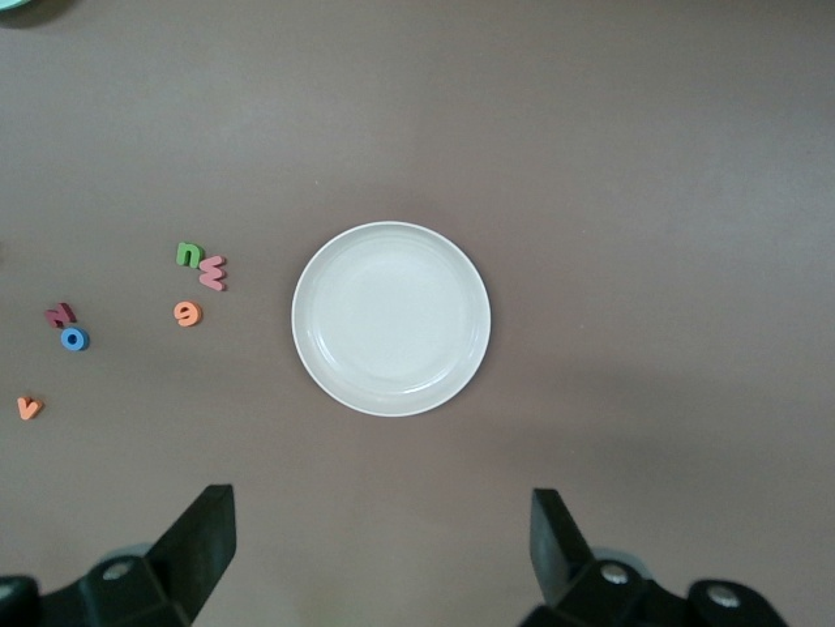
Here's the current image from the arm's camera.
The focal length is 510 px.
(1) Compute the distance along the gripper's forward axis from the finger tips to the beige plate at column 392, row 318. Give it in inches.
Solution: 14.4
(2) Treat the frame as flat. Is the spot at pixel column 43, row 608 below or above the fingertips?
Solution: below
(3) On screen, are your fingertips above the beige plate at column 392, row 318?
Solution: no
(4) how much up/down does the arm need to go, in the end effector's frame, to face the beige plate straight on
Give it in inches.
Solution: 0.6 up
